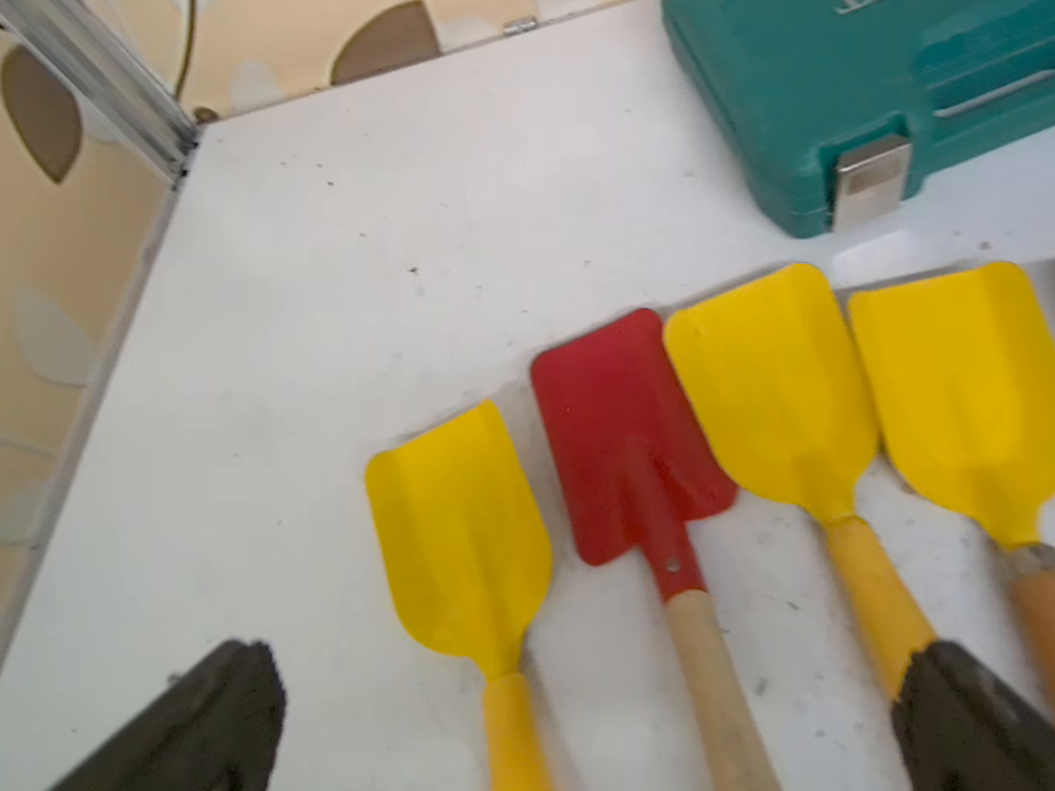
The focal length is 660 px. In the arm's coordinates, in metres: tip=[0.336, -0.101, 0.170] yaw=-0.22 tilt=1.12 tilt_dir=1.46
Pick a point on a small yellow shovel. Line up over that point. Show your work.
Small yellow shovel: at (463, 529)
Spot straight below the gripper: (694, 759)
Gap right in the picture ≈ -0.087 m
Gap up in the picture ≈ 0.076 m
Picture right, in the arm's axes = (cos(yaw), sin(yaw)) = (cos(-0.22), sin(-0.22)) = (0.976, -0.218)
Picture up, in the arm's axes = (-sin(yaw), cos(yaw)) = (0.218, 0.976)
Move = gap right × picture right + gap up × picture up = -0.087 × (0.976, -0.218) + 0.076 × (0.218, 0.976) = (-0.068, 0.093) m
Goal = tip + move = (0.336, -0.101) + (-0.068, 0.093) = (0.268, -0.008) m
Length of the move = √((-0.068)² + 0.093²) = 0.115 m
Already lined up (within 0.02 m)? 0.115 ≥ 0.02, so no
